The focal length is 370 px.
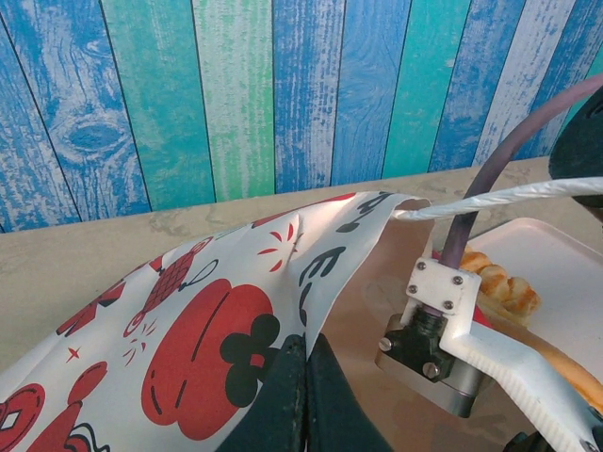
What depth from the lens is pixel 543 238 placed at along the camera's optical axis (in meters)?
0.507

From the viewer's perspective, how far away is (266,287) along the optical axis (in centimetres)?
13.2

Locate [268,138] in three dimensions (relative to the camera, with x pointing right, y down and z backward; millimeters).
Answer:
(-52, -128, -539)

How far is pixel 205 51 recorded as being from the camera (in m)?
0.448

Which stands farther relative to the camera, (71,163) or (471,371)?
(71,163)

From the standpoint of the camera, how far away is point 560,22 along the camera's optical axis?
0.571 meters

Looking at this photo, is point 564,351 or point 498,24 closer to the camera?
point 564,351

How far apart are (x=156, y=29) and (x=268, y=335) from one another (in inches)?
16.87

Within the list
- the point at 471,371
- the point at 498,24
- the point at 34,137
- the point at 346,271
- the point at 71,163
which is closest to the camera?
the point at 346,271

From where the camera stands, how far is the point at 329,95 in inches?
20.85

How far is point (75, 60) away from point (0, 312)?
285 mm

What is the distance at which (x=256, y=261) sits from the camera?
143 mm

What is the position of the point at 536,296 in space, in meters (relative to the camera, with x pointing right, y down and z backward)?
(0.234, 0.070, -0.366)

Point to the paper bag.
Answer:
(203, 315)

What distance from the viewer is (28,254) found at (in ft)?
1.470

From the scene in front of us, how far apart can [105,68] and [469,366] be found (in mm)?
476

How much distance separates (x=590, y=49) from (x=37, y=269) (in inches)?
35.19

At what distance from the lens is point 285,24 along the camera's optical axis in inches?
18.01
